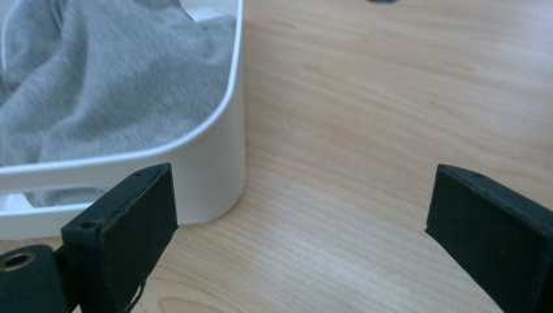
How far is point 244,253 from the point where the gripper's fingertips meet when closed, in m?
0.091

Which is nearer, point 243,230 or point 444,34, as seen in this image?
point 243,230

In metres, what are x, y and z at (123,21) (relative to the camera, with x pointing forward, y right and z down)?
(0.174, -0.094, -0.083)

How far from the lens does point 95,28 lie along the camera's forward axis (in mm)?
178

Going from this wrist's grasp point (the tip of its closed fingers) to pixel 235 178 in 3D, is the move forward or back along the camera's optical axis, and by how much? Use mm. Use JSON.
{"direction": "forward", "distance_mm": 78}

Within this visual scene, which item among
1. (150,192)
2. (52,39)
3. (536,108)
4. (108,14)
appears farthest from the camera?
(536,108)

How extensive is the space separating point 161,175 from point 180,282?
0.389 feet

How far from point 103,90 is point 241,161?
0.097m

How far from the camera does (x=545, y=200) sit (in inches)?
7.33

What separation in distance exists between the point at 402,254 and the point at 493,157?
10.7 centimetres

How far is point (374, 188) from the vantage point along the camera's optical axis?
19.8 centimetres

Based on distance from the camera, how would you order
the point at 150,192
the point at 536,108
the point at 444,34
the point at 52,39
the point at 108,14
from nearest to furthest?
the point at 150,192 → the point at 108,14 → the point at 52,39 → the point at 536,108 → the point at 444,34

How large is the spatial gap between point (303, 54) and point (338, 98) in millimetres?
68

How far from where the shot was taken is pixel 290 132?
0.229 metres

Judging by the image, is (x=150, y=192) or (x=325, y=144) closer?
(x=150, y=192)

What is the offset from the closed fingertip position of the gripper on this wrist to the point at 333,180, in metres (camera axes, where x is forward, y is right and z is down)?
(0.091, 0.032, 0.011)

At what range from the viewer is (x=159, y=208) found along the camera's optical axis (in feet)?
0.257

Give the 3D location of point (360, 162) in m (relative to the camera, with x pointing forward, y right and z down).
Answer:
(0.210, 0.063, 0.005)

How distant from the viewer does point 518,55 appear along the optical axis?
10.32 inches

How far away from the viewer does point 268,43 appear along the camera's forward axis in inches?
11.57

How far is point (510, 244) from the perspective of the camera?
0.064 meters

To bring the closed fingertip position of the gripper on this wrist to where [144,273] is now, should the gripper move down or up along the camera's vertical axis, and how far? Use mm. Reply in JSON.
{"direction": "down", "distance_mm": 23}

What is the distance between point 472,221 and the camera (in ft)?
0.242

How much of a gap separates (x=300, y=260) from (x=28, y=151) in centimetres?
18.7

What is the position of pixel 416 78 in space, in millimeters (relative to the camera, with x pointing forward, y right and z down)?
(254, 127, -70)

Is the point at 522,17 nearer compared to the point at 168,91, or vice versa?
the point at 168,91
